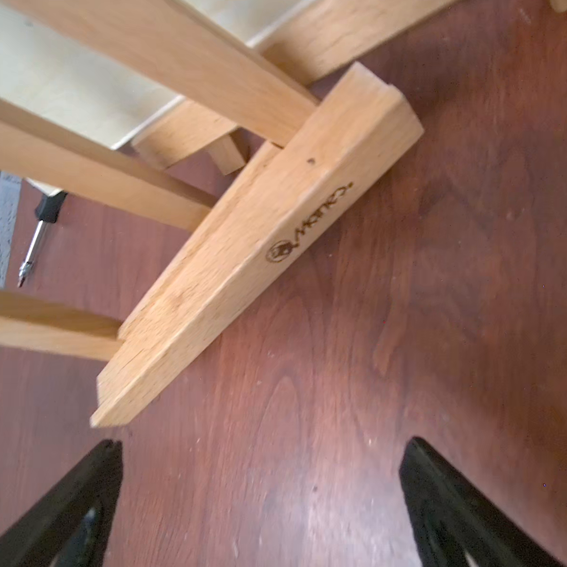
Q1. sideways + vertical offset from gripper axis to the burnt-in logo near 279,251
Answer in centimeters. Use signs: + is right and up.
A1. 0.5, 4.3

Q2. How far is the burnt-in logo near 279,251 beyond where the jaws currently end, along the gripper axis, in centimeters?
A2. 4.7

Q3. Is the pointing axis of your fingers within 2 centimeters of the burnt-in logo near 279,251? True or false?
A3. False

